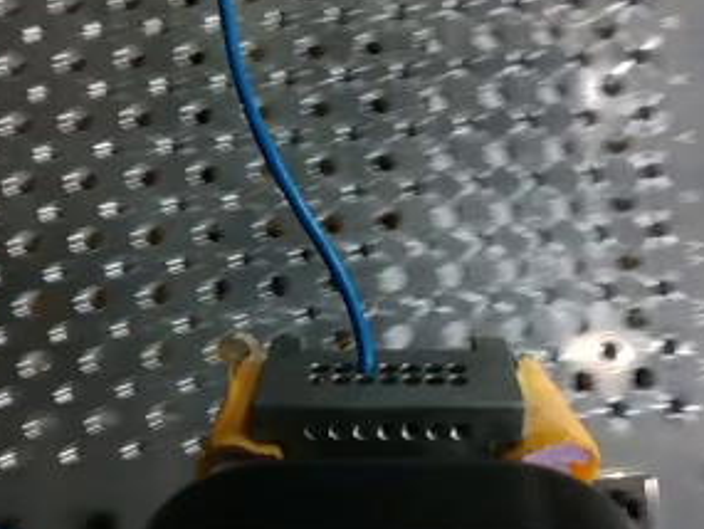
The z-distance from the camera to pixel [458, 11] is 10.0 in.
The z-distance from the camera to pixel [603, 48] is 9.9 in.
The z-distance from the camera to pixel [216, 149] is 9.9 in.
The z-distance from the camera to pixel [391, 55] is 9.9 in.
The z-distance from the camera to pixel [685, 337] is 9.7 in.
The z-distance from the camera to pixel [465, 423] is 4.2 in.
